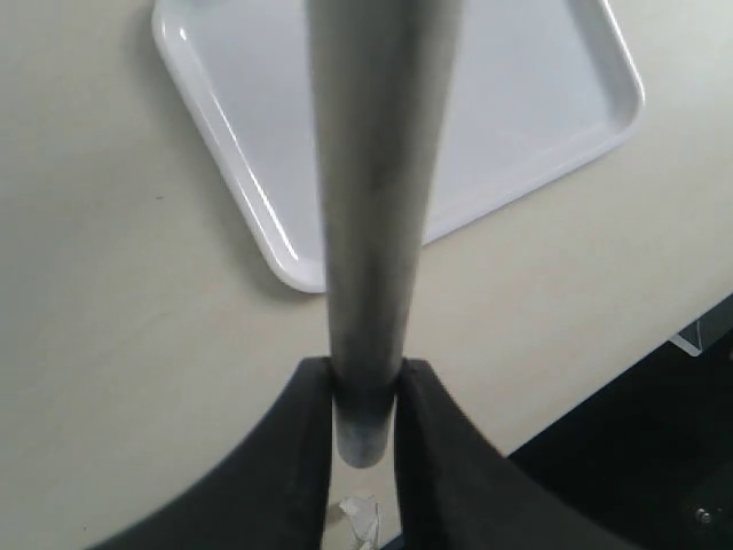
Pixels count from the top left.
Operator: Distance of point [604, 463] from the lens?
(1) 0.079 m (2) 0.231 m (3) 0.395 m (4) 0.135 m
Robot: 3
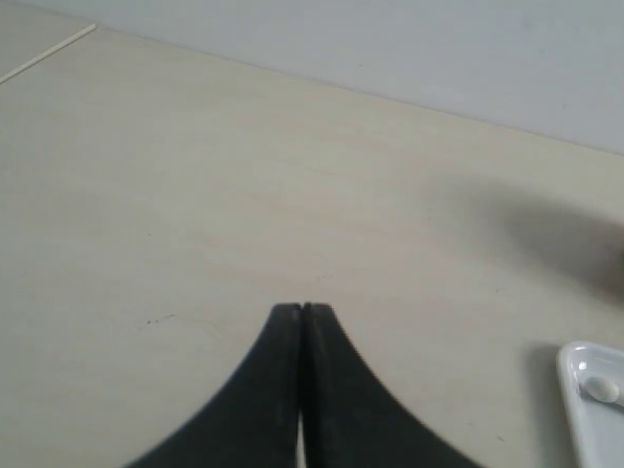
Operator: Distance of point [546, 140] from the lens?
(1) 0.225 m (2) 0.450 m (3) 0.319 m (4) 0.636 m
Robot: 4
